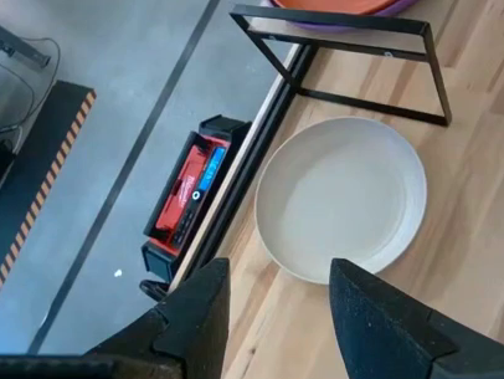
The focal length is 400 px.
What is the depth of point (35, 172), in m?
2.466
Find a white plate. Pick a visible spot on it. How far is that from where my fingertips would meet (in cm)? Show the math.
Where the fingertips would meet: pixel (285, 277), depth ≈ 11.0 cm
White plate: pixel (343, 187), depth ≈ 48.4 cm
Ahead = object depth - fingertip depth = 48.4 - 11.0 = 37.4 cm
Right of the fingertips ≈ 10.4 cm
Down from the fingertips ≈ -4.3 cm
Distance = √(ahead² + right² + down²) = √(37.4² + 10.4² + (-4.3)²) = 39.1 cm
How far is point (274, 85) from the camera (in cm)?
57.0
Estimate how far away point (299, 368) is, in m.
0.446
